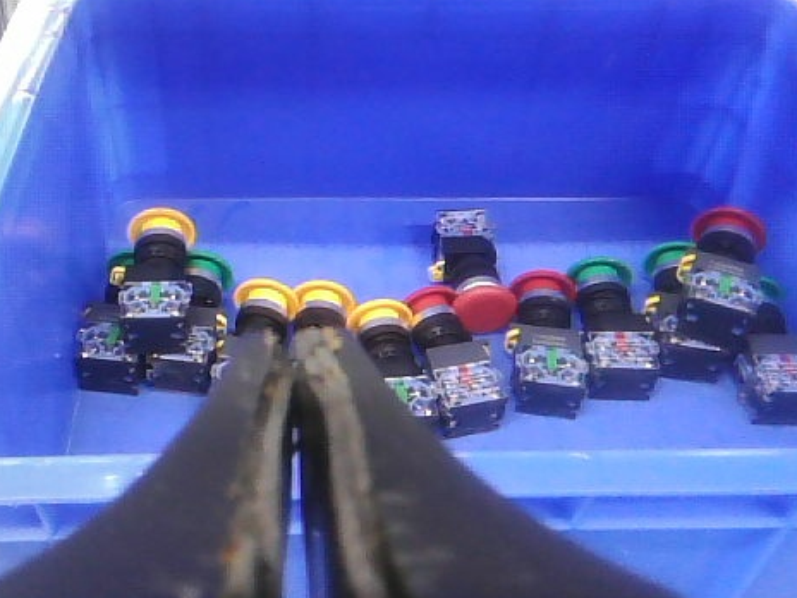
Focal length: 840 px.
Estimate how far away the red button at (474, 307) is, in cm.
47.2
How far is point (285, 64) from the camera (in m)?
0.51
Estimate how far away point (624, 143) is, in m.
0.56
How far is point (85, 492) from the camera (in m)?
0.24
